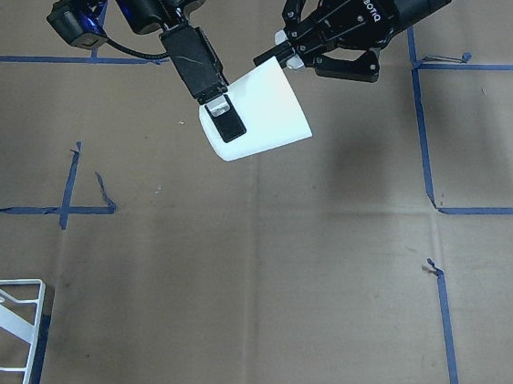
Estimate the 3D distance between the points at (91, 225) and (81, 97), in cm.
20.4
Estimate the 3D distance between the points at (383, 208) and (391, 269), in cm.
8.3
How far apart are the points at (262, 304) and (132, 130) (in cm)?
30.8
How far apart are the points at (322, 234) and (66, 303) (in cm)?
32.9
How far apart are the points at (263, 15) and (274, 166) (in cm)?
26.8
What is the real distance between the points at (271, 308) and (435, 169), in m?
0.300
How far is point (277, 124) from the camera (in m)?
0.557
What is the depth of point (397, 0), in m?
0.553
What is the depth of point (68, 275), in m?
0.800
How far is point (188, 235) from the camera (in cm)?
83.1
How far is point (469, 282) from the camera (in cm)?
82.1
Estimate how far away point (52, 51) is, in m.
0.958
